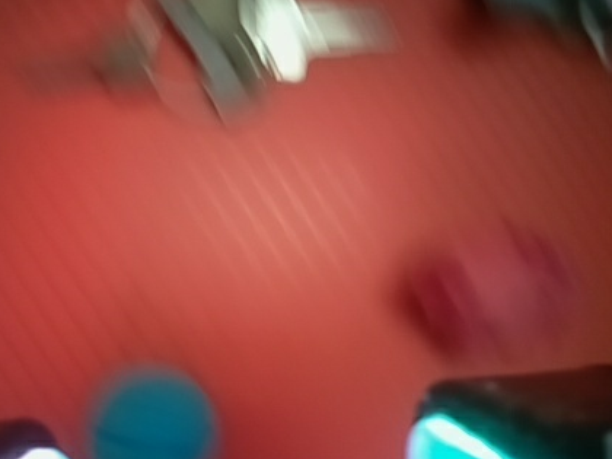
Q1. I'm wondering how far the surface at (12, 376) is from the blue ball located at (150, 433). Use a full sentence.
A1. Taking depth into account, the blue ball located at (150, 433) and the surface at (12, 376) are 5.4cm apart.

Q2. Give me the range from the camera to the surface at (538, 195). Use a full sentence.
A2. The camera's distance to the surface at (538, 195) comes out to 20.2cm.

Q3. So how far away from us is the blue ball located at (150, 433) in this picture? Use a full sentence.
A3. Along the camera's viewing axis, the blue ball located at (150, 433) is 16.1cm out.

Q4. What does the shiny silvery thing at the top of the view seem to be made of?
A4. Metal, by its look

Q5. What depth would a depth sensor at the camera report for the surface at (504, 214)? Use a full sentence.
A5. The camera sees the surface at (504, 214) at a depth of 19.8cm.

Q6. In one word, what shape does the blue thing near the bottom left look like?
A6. Round

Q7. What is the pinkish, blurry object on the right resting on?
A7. A red surface

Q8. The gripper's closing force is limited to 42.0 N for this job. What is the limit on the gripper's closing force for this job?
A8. The closing force is limited to 42.0 N.

